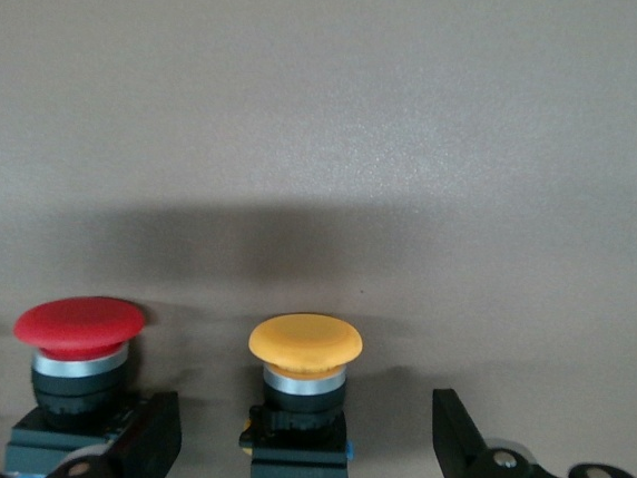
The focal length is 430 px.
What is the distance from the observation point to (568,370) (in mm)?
171

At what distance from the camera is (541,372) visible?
17.1cm

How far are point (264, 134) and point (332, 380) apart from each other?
0.093 m

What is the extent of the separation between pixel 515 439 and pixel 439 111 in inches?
5.38

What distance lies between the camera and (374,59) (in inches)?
6.34

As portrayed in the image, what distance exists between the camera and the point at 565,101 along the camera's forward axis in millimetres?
161

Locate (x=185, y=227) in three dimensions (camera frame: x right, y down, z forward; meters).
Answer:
(-0.051, -0.004, 0.168)

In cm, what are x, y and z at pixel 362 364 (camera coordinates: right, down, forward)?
(1.8, 5.1, 17.3)

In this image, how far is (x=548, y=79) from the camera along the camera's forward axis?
0.528ft

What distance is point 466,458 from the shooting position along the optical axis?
0.366ft

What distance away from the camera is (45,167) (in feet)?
0.544

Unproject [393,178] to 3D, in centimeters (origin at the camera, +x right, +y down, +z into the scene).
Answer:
(2.9, -2.3, 16.5)

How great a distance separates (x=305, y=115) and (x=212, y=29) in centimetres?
4.7

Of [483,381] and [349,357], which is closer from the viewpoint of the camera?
[349,357]

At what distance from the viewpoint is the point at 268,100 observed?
0.163 meters

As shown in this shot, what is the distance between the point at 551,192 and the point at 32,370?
0.653 ft

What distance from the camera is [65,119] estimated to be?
16.4 cm

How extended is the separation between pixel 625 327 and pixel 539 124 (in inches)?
3.52

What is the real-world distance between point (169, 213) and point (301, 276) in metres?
0.056

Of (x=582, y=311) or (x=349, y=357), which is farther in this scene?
(x=582, y=311)
